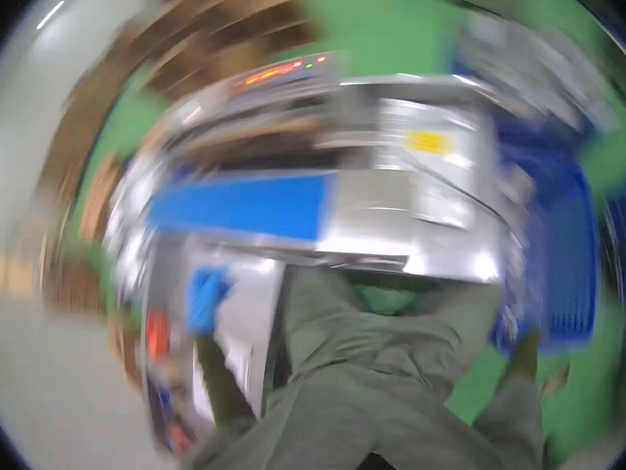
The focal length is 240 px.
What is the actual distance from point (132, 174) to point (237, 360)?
89.8 centimetres

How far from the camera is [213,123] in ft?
1.546

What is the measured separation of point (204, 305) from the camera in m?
0.377

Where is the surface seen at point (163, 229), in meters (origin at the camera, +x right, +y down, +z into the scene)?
(-0.520, -0.020, 0.722)

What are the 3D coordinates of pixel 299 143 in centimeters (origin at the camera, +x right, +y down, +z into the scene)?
(-2.7, -18.0, 45.0)

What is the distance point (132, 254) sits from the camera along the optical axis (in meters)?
0.757

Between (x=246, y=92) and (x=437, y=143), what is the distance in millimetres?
454

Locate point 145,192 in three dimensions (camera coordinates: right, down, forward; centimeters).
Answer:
(-64.2, -16.4, 75.2)

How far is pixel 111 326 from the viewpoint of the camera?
4.881ft

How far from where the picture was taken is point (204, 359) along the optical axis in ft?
1.194

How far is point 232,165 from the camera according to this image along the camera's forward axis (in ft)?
2.363

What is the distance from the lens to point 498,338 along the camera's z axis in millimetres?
432

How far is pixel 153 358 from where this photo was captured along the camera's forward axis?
646 mm

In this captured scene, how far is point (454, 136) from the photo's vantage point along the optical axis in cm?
50.1

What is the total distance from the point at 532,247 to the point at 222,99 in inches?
44.06
